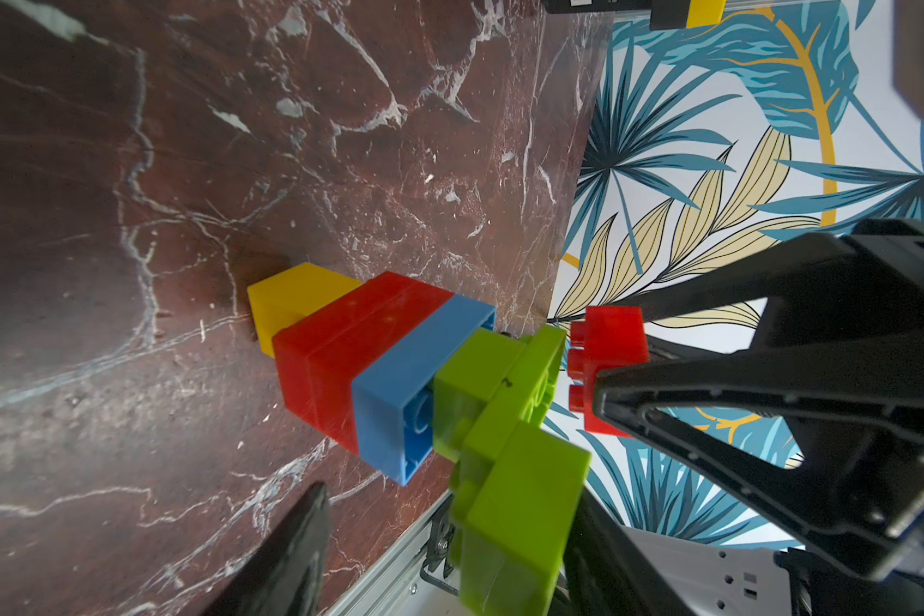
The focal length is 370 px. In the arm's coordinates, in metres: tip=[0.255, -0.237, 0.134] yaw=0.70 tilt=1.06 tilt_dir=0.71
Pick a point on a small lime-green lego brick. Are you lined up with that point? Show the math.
Small lime-green lego brick: at (515, 526)
Spot straight below the gripper: (187, 355)
Error right in the picture ~ -0.004 m
Error up in the picture ~ 0.010 m, after correcting for the viewing angle (in raw pixels, the point is below the landing spot)
Picture right, in the arm's axes = (cos(yaw), sin(yaw)) = (cos(0.70), sin(0.70)) = (0.765, 0.644)
Picture up, in the arm's axes = (-sin(yaw), cos(yaw)) = (-0.644, 0.765)
Move = error right * picture right + error up * picture up = -0.004 * (0.765, 0.644) + 0.010 * (-0.644, 0.765) = (-0.010, 0.005) m
New position = tip + move = (0.255, -0.237) + (-0.010, 0.005) = (0.245, -0.232) m
Length of the move = sqrt((-0.010)**2 + 0.005**2) = 0.011 m
Lined up (within 0.02 m)? 0.011 < 0.02, so yes
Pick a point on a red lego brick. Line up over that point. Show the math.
Red lego brick: at (333, 344)
Spot straight below the gripper: (187, 355)
Error right in the picture ~ 0.018 m
Error up in the picture ~ 0.015 m
Picture right, in the arm's axes = (cos(yaw), sin(yaw)) = (cos(0.70), sin(0.70)) = (0.765, 0.644)
Picture up, in the arm's axes = (-sin(yaw), cos(yaw)) = (-0.644, 0.765)
Move = error right * picture right + error up * picture up = 0.018 * (0.765, 0.644) + 0.015 * (-0.644, 0.765) = (0.004, 0.023) m
New position = tip + move = (0.255, -0.237) + (0.004, 0.023) = (0.259, -0.214) m
Length of the move = sqrt(0.004**2 + 0.023**2) = 0.023 m
Already lined up (within 0.02 m)? 0.023 >= 0.02, so no
